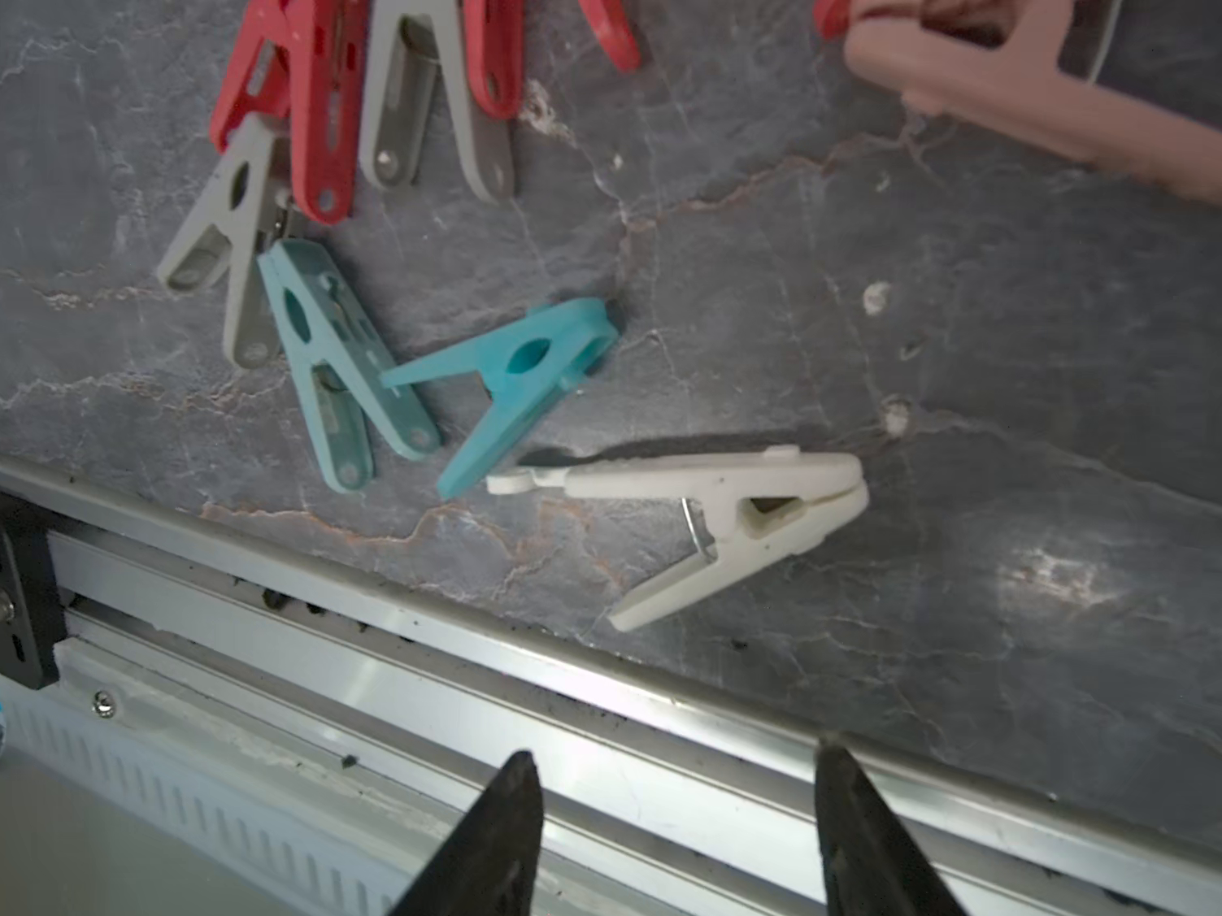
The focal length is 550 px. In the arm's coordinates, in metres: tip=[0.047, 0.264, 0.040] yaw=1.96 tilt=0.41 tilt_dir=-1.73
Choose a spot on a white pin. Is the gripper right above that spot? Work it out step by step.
White pin: at (719, 505)
Going straight down, the gripper lands at: (722, 673)
Gap right in the image ≈ 0.002 m
Gap up in the image ≈ 0.042 m
Image right, in the arm's axes = (cos(yaw), sin(yaw)) = (cos(1.96), sin(1.96)) = (-0.379, 0.925)
Image up, in the arm's axes = (-sin(yaw), cos(yaw)) = (-0.925, -0.379)
Move = gap right · image right + gap up · image up = 0.002 · (-0.379, 0.925) + 0.042 · (-0.925, -0.379) = (-0.040, -0.014) m
New position = tip + move = (0.047, 0.264) + (-0.040, -0.014) = (0.007, 0.250) m
Length of the move = √((-0.040)² + (-0.014)²) = 0.042 m
Lined up (within 0.02 m)? 0.042 ≥ 0.02, so no
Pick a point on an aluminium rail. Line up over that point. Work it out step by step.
Aluminium rail: at (636, 675)
Going straight down, the gripper lands at: (722, 673)
Gap right in the image ≈ -0.020 m
Gap up in the image ≈ -0.005 m
Image right, in the arm's axes = (cos(yaw), sin(yaw)) = (cos(1.96), sin(1.96)) = (-0.379, 0.925)
Image up, in the arm's axes = (-sin(yaw), cos(yaw)) = (-0.925, -0.379)
Move = gap right · image right + gap up · image up = -0.020 · (-0.379, 0.925) + (-0.005) · (-0.925, -0.379) = (0.012, -0.017) m
New position = tip + move = (0.047, 0.264) + (0.012, -0.017) = (0.059, 0.247) m
Length of the move = √(0.012² + (-0.017)²) = 0.021 m
Lined up already (within 0.02 m)? 0.021 ≥ 0.02, so no
